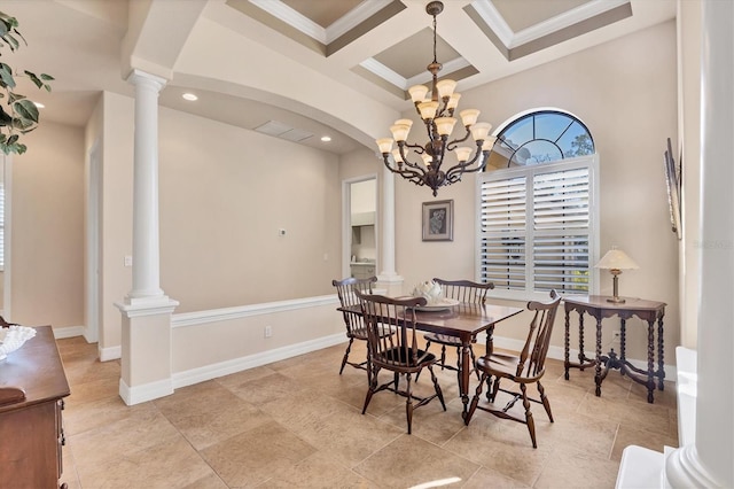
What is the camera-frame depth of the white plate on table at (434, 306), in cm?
299.8
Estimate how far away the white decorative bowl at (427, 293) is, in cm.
313.7
